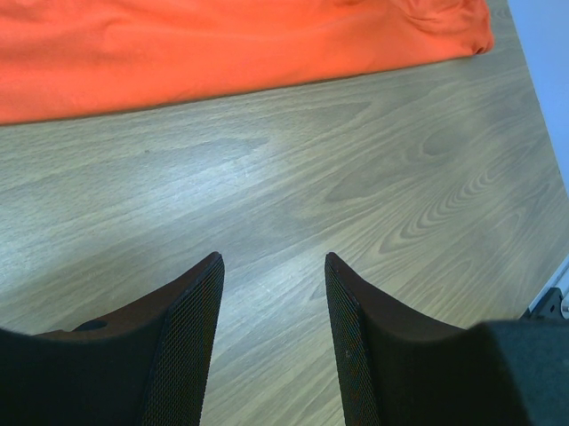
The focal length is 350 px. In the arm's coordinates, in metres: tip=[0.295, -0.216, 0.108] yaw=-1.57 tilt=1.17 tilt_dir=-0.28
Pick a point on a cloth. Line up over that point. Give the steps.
Cloth: at (77, 57)
Where the gripper would land: (197, 267)
Error right in the picture ≈ -0.082 m
Error up in the picture ≈ 0.121 m
Picture right, in the arm's axes = (cos(yaw), sin(yaw)) = (cos(-1.57), sin(-1.57)) = (0.001, -1.000)
Picture up, in the arm's axes = (-sin(yaw), cos(yaw)) = (1.000, 0.001)
Move = error right × picture right + error up × picture up = -0.082 × (0.001, -1.000) + 0.121 × (1.000, 0.001) = (0.121, 0.082) m
Goal = tip + move = (0.295, -0.216) + (0.121, 0.082) = (0.416, -0.134) m
Distance to move = √(0.121² + 0.082²) = 0.146 m
Lined up before the move (within 0.02 m)? 0.146 ≥ 0.02, so no
